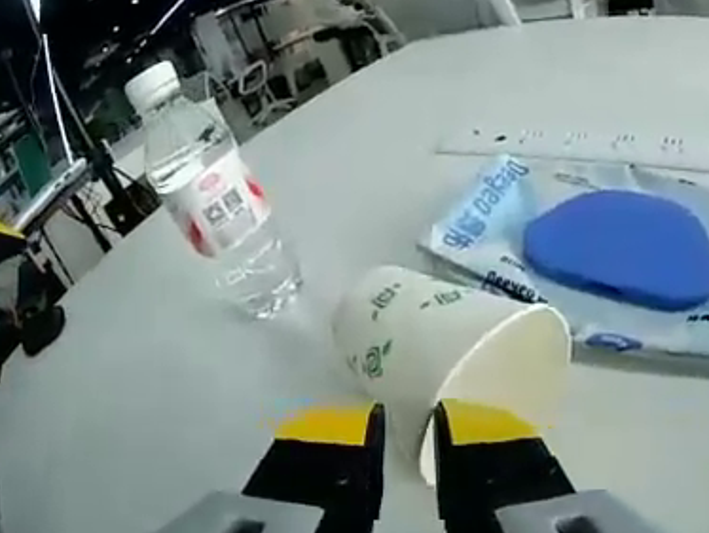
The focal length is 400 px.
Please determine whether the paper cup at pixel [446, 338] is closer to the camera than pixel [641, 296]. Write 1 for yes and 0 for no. 1
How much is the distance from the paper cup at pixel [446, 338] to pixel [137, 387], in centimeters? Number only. 26.9
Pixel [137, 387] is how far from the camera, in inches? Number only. 11.1
